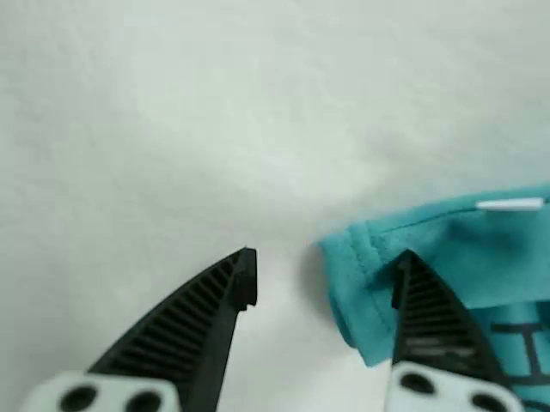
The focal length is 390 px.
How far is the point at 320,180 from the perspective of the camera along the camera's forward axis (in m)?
0.14

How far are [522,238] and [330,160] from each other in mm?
65

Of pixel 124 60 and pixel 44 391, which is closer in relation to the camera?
pixel 44 391

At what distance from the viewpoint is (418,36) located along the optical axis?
126mm

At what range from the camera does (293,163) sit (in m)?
0.14

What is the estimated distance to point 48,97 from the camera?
139mm

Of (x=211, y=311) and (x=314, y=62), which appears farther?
(x=314, y=62)

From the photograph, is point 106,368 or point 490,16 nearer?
point 106,368

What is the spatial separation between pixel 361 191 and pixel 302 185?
21 millimetres

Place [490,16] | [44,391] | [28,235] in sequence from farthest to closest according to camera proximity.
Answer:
[28,235] > [490,16] > [44,391]

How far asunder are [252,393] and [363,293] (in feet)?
0.20

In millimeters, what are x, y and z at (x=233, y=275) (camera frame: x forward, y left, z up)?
(117, 13, -21)

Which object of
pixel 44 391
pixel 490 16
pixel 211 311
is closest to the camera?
pixel 44 391

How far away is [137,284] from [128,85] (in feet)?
0.24

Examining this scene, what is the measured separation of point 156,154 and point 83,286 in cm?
5.9

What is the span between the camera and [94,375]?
76 mm

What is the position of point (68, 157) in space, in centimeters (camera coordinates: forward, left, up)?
(14.2, 7.5, 1.8)

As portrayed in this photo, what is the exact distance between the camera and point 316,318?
14.4 cm

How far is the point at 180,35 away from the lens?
0.13 meters

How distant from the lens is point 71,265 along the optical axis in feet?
0.49

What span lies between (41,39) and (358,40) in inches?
4.31

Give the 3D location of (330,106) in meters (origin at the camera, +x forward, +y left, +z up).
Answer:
(0.132, -0.019, 0.034)

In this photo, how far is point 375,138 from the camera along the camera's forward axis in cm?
13.2
